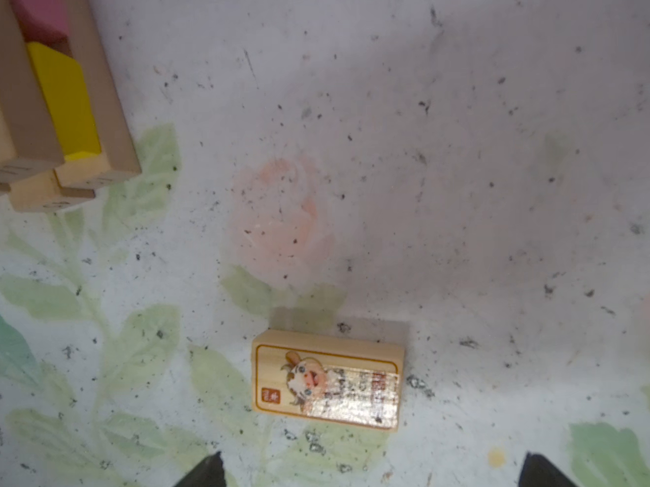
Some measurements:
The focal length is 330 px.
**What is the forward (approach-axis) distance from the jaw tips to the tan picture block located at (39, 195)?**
about 7.0 cm

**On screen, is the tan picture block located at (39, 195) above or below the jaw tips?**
above

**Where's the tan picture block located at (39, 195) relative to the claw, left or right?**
left

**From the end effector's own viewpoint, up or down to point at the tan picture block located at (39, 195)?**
up

